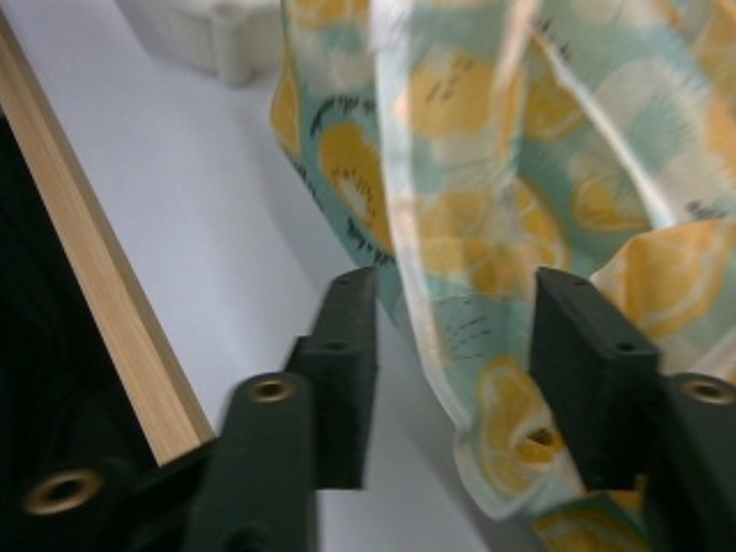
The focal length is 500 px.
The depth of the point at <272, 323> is 18.8 centimeters.
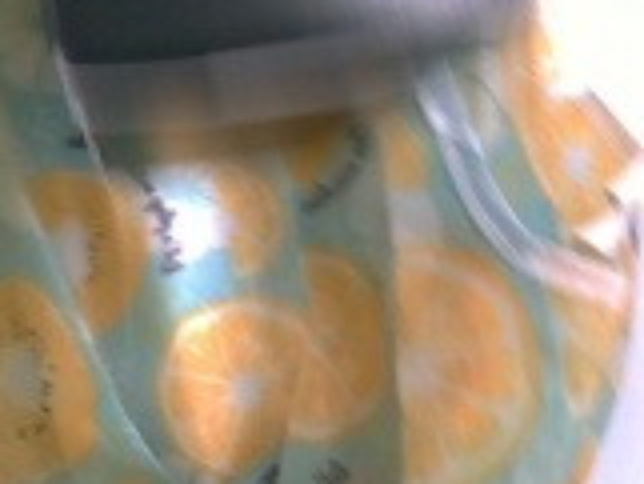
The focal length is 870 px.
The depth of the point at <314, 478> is 21.8 centimeters.
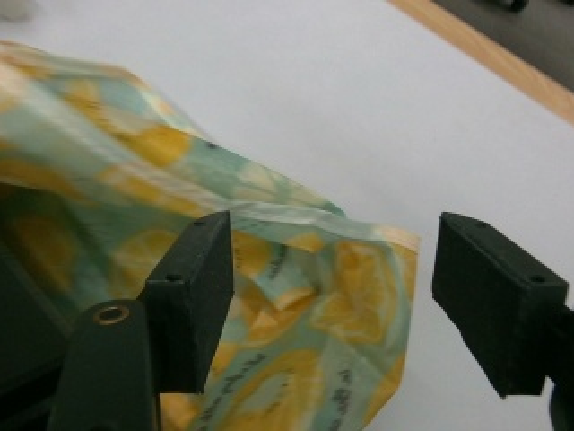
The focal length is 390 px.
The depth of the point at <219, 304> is 8.9 centimeters.
